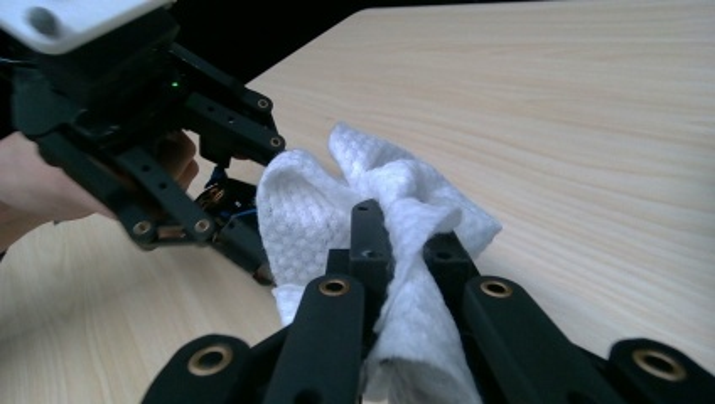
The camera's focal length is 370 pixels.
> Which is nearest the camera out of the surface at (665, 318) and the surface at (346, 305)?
The surface at (346, 305).
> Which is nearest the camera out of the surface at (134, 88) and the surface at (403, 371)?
The surface at (403, 371).
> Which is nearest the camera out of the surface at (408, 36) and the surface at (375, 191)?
The surface at (375, 191).
